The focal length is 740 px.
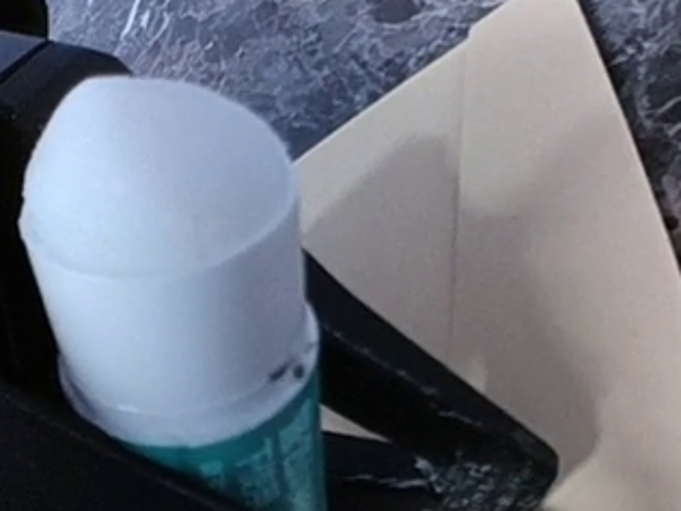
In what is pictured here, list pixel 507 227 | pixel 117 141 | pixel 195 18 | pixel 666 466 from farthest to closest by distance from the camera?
pixel 195 18 → pixel 507 227 → pixel 666 466 → pixel 117 141

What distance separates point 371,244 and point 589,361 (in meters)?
0.05

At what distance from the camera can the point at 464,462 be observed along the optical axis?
8.4 cm

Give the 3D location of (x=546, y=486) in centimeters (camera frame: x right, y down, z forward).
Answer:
(2.5, 2.8, 8.5)

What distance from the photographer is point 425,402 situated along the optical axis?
0.262 ft

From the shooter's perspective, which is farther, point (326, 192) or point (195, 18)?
point (195, 18)

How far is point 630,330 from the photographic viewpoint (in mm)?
87

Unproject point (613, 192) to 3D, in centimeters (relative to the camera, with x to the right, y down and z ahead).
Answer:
(3.5, -0.8, 9.0)

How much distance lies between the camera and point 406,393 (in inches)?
3.13

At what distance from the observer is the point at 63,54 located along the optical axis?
0.273 feet

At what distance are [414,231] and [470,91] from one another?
0.02 metres

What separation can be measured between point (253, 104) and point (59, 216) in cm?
12.1

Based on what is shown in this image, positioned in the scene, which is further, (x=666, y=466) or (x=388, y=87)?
(x=388, y=87)

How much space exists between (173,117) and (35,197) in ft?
0.04

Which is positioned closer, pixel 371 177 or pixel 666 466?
pixel 666 466

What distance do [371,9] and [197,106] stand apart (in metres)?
0.10

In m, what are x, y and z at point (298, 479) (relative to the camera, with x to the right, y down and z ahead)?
(-0.004, 0.020, 0.064)

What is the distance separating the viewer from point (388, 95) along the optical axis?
12.8 cm

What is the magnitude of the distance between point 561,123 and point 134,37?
174 millimetres

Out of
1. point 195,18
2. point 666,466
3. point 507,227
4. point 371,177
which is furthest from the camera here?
point 195,18

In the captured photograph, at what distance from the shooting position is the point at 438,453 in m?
0.08

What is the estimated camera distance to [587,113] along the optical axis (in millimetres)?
95

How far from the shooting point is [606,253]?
0.296 feet
